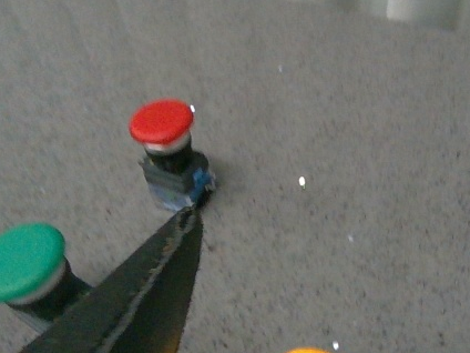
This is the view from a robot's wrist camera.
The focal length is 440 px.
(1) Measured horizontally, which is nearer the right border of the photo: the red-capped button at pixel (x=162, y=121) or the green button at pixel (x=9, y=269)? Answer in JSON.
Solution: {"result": "the red-capped button"}
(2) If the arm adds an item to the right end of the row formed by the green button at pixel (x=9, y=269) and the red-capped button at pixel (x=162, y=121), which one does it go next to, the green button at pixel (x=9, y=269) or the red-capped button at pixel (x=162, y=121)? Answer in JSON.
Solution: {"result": "the red-capped button"}
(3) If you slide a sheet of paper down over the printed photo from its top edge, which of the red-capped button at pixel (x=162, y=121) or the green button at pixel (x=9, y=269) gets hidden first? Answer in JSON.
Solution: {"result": "the red-capped button"}
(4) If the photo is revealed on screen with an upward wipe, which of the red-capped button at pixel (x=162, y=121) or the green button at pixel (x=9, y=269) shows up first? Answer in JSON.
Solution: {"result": "the green button"}
